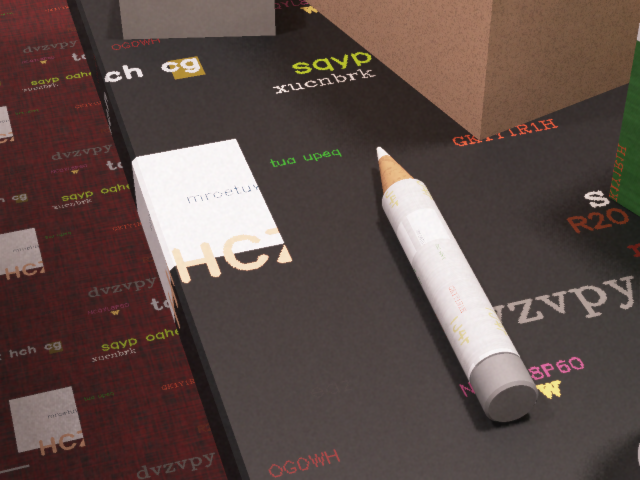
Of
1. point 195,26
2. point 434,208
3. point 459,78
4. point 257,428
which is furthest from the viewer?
point 195,26

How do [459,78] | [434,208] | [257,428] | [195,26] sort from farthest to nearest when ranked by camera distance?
1. [195,26]
2. [459,78]
3. [434,208]
4. [257,428]

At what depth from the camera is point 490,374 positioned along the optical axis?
1.299 ft

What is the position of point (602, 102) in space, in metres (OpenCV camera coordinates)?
(0.120, -0.058, 0.541)

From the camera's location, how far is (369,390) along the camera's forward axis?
1.356 ft

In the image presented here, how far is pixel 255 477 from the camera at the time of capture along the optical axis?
0.386m

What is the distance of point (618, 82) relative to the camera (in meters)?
0.549

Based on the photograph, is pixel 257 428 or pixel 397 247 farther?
pixel 397 247

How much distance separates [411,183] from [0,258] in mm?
1124

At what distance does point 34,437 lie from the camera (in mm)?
1298

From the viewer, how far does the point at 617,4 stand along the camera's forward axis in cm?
52.0

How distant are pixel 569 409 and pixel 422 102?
179 mm

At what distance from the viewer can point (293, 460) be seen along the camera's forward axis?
391mm

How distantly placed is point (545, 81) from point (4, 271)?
1.081 m

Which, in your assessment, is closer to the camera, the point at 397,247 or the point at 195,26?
the point at 397,247

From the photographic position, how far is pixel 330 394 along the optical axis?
16.22 inches

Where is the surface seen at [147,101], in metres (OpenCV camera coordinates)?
(-0.073, -0.059, 0.543)

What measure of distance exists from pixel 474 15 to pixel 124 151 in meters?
0.155

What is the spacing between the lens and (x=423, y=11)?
0.523 m

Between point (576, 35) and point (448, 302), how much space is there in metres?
0.153

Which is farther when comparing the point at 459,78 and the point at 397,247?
the point at 459,78

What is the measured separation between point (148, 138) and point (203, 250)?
76mm

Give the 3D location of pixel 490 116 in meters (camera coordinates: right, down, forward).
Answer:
(0.069, -0.050, 0.516)
